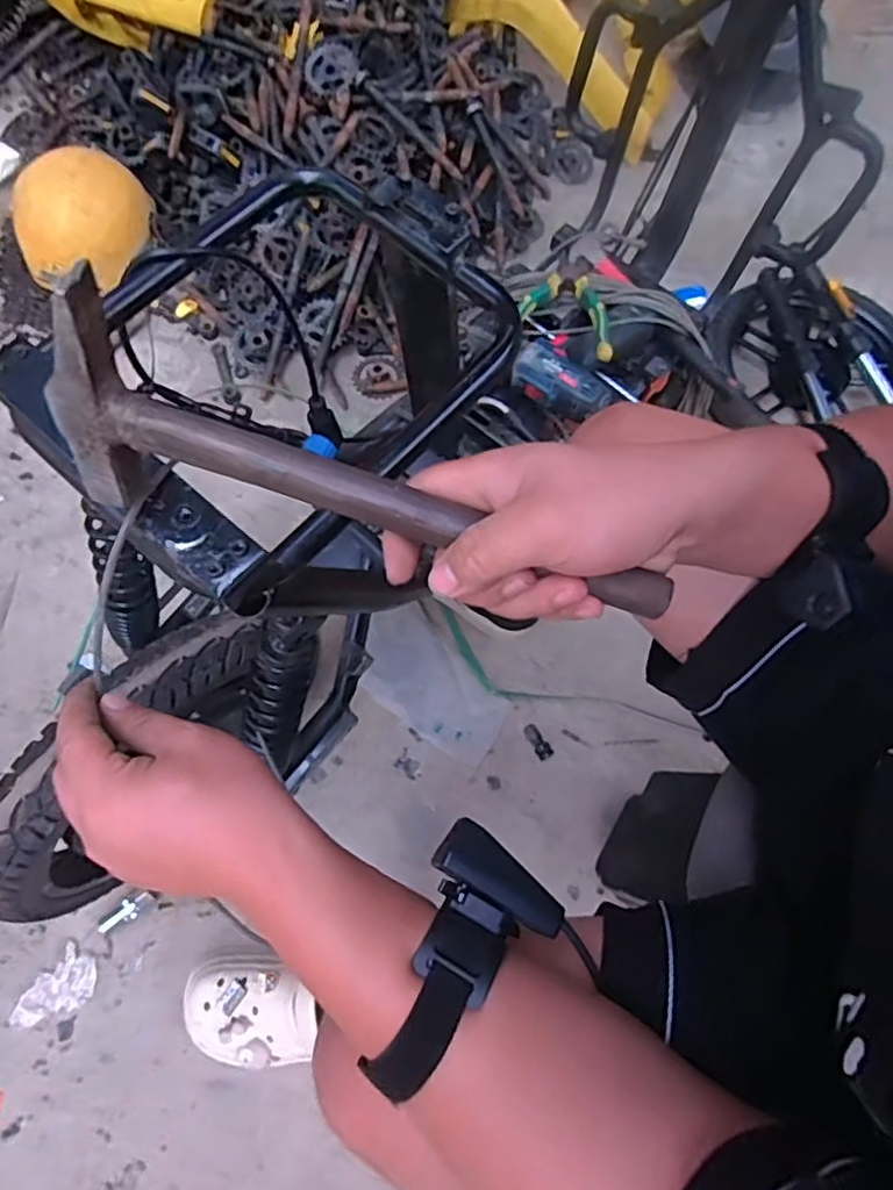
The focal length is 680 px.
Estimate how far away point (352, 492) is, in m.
0.28
